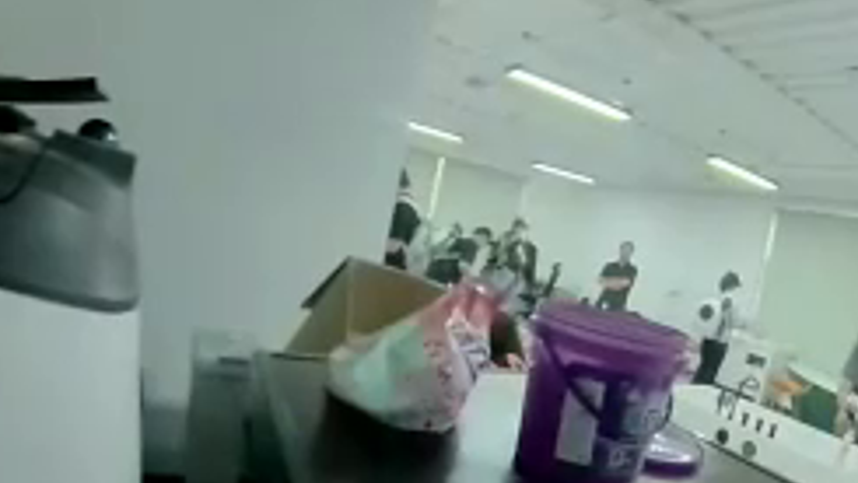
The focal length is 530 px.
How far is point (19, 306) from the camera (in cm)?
26.0
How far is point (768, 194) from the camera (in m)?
4.463
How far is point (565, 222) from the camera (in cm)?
489.5
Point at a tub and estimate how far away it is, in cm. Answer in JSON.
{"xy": [597, 400], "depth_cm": 48.0}
